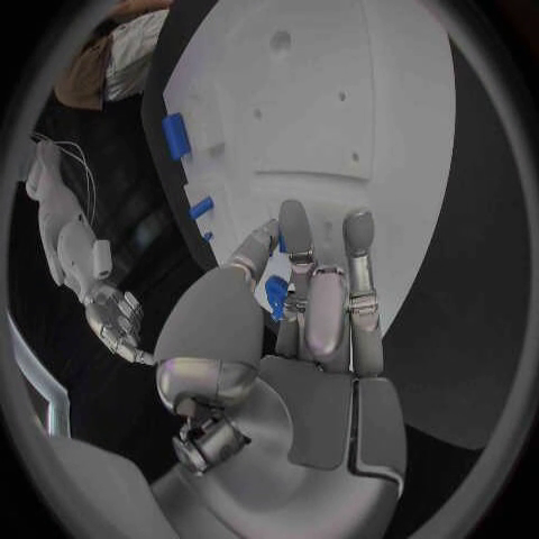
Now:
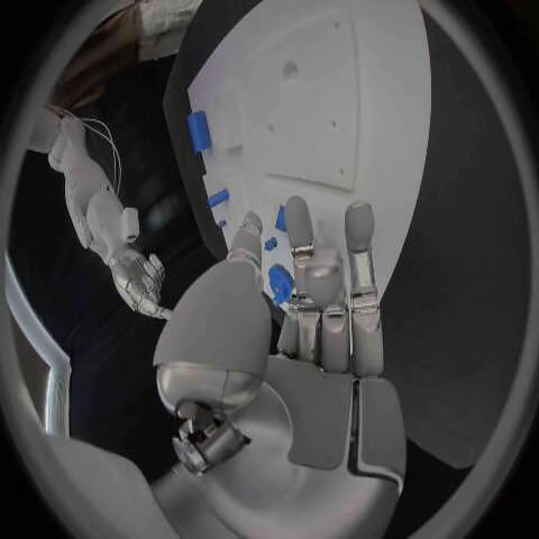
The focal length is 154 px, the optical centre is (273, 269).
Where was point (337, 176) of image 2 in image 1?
[349, 164]
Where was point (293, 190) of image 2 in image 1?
[291, 187]
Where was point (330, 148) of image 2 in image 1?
[339, 129]
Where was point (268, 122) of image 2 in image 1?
[256, 108]
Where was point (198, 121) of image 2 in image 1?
[174, 125]
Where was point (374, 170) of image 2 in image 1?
[396, 153]
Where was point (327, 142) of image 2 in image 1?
[334, 121]
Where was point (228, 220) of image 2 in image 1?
[214, 232]
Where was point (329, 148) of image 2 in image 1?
[337, 129]
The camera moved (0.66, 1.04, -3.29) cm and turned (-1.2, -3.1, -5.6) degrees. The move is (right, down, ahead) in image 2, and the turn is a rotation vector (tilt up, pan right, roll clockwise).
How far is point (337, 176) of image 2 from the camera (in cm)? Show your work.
Match in image 1: (349, 164)
Lens distortion: too large to triangulate
Depth by eye: about 11.6 cm
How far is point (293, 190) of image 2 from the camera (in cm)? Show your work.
Match in image 1: (291, 187)
Lens distortion: too large to triangulate
Depth by eye: about 16.1 cm
